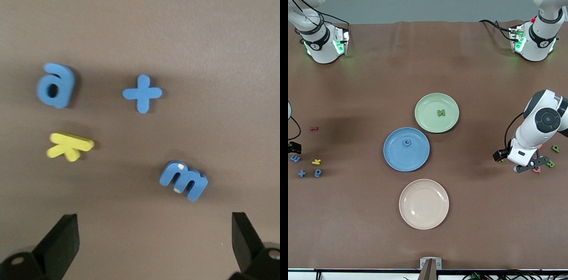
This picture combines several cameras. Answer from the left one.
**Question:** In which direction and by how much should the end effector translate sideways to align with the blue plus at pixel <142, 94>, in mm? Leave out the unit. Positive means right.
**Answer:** -12

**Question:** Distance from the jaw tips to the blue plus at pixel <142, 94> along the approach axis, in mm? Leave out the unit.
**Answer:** 50

